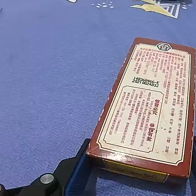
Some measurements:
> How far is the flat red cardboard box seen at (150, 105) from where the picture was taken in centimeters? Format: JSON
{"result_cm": 11.3}
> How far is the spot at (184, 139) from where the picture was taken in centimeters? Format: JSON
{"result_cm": 9.5}
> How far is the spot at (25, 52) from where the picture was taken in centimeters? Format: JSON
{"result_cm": 21.2}
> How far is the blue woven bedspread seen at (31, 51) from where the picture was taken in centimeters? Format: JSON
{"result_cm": 21.1}
